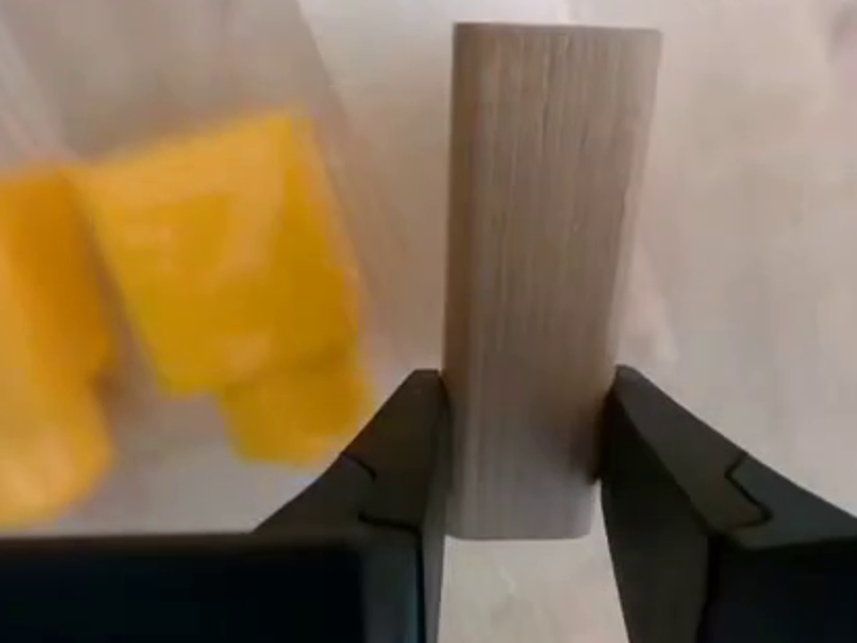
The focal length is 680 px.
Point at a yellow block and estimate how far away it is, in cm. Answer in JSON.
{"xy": [211, 204], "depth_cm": 9.8}
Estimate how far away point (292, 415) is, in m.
0.112
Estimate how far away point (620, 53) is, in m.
0.076
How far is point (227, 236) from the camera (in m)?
0.099
